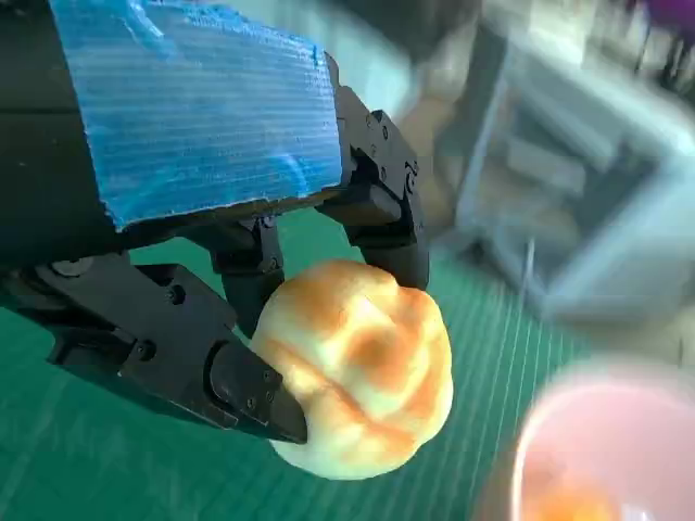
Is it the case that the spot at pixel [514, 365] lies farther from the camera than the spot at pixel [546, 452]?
yes
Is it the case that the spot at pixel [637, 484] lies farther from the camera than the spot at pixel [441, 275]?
no
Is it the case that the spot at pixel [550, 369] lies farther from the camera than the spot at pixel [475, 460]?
yes
